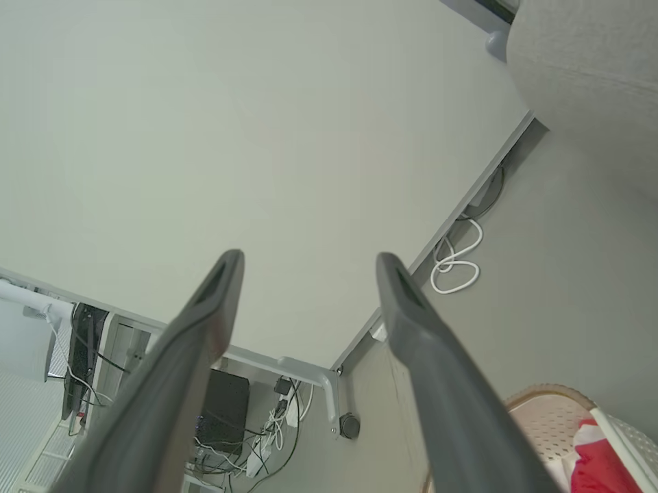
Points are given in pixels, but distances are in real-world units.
How much is the distance from point (201, 49) to point (90, 250)? Answer: ~56.0 cm.
I'm wondering how far point (20, 271) is from point (240, 446). Answer: ~157.6 cm.
which of point (521, 245) and point (240, 446) does the camera see from farther away Answer: Point (240, 446).
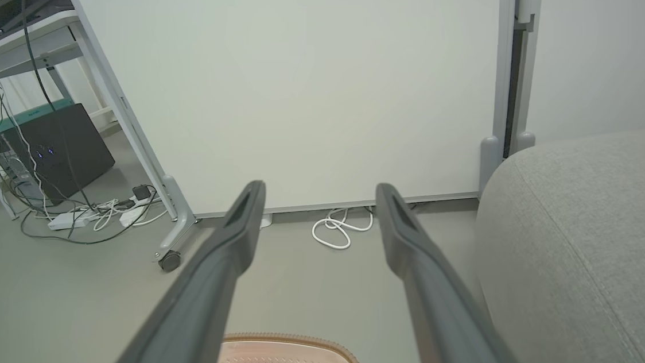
How much is the distance from point (244, 141) to point (253, 166)? Answer: ~8.3 cm.
I'm wondering how far point (509, 49) is from point (208, 265). Answer: ~73.8 cm.
which of point (349, 43) and point (244, 141) does the camera see from farther away Answer: Point (244, 141).
